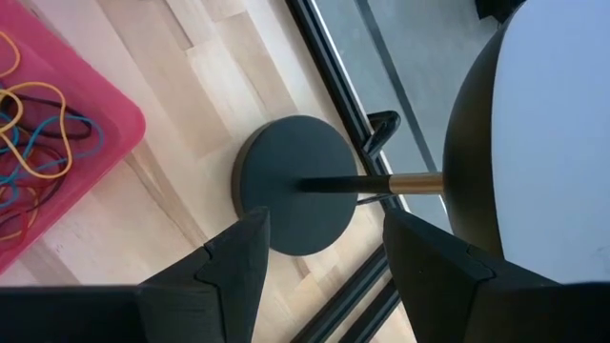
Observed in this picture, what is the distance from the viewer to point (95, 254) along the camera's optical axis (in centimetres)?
25.6

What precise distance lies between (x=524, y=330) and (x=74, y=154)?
29.6cm

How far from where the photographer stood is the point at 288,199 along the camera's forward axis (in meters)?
0.33

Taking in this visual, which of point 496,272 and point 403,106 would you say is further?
point 403,106

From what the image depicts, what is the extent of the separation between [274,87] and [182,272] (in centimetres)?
31.0

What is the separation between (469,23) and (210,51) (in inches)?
93.78

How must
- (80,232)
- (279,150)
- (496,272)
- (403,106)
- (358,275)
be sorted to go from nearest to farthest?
(496,272)
(80,232)
(279,150)
(358,275)
(403,106)

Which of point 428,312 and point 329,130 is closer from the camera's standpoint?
point 428,312

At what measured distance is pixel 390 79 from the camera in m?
1.69

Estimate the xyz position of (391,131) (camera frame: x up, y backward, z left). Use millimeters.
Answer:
(49, -396, -110)

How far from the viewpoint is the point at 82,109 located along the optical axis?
0.25m

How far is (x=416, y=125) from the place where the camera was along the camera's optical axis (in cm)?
179.9

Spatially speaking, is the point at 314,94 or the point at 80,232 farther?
the point at 314,94

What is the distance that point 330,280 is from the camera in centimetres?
38.3

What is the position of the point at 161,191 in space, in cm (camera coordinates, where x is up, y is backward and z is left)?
(-1.9, -28.5, 13.3)

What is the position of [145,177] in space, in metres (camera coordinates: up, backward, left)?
(-0.006, -0.278, 0.144)

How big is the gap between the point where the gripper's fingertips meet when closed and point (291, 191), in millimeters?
222

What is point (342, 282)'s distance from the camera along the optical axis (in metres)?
0.39

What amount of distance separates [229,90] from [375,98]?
55.24 inches

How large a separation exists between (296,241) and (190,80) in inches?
7.72

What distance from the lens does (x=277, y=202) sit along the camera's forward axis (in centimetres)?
32.2

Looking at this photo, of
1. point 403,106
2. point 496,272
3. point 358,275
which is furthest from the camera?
point 403,106

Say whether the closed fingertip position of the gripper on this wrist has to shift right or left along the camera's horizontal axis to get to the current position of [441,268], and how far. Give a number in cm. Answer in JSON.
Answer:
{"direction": "right", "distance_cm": 2.1}

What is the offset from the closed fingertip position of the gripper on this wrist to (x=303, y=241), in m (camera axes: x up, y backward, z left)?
(-0.058, -0.227, 0.012)

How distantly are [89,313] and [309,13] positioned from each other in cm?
38.6

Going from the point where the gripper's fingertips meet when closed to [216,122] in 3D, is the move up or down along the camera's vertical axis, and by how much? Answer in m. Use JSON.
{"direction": "up", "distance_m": 0.067}

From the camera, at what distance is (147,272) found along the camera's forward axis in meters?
0.28
